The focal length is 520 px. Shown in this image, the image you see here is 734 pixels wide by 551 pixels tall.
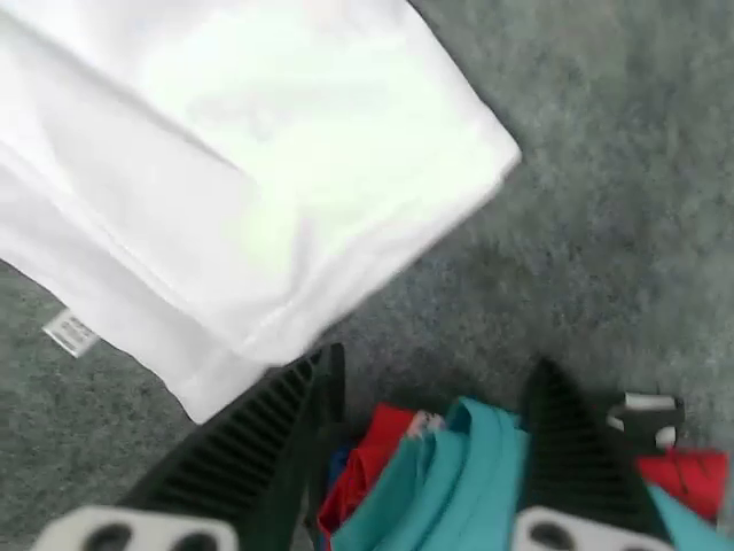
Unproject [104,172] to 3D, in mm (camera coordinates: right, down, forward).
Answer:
(-93, -35, 176)

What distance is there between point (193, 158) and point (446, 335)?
0.122 metres

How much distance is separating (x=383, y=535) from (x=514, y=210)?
5.10 inches

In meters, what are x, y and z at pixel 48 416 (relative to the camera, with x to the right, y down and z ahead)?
(-0.129, 0.055, 0.203)

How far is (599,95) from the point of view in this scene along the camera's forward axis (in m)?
0.197

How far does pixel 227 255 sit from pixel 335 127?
0.202 ft

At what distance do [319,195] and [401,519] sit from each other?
0.115m

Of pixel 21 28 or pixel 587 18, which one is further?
pixel 587 18

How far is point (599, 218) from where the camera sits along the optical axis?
0.215 meters

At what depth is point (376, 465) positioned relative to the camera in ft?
0.615

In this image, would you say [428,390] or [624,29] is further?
[428,390]

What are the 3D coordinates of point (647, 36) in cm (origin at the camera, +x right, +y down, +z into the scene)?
(10.0, -8.9, 19.3)

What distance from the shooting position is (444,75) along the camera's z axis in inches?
7.26

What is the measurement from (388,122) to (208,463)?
13.5 cm

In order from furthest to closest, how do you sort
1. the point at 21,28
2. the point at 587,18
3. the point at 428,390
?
the point at 428,390 > the point at 587,18 > the point at 21,28

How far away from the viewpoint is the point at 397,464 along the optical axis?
180mm

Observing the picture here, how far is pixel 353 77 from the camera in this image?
17.9 centimetres

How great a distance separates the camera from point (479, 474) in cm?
16.9

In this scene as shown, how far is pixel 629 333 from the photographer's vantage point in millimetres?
239

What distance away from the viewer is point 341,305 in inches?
8.23

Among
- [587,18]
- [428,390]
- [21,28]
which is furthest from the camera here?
[428,390]

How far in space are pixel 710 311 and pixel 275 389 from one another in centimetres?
22.2

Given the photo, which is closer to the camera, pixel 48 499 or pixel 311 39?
pixel 311 39
